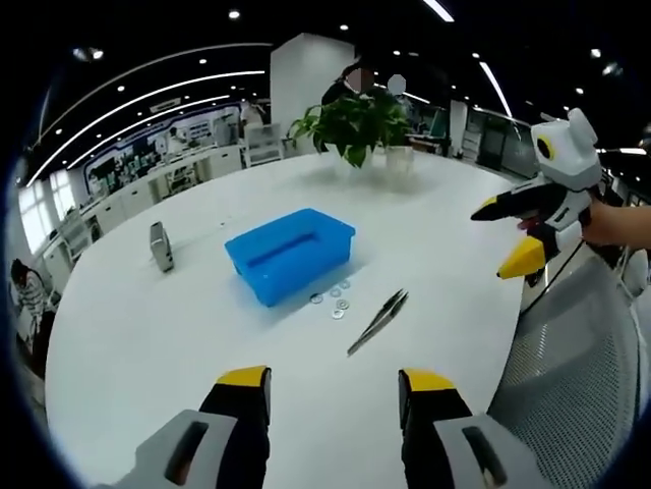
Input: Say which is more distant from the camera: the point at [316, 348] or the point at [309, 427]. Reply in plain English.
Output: Between the point at [316, 348] and the point at [309, 427], the object deeper in the scene is the point at [316, 348].
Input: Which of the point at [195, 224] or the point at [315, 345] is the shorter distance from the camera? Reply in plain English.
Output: Of the point at [195, 224] and the point at [315, 345], the lower depth value goes to the point at [315, 345].
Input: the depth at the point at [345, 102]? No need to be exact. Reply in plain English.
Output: The distance from the camera to the point at [345, 102] is 52 centimetres.
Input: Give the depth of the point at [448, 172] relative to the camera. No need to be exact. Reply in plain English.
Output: In this image, the depth of the point at [448, 172] is roughly 88 centimetres.
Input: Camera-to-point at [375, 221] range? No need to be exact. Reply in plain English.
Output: The point at [375, 221] appears at a camera distance of 44 centimetres.
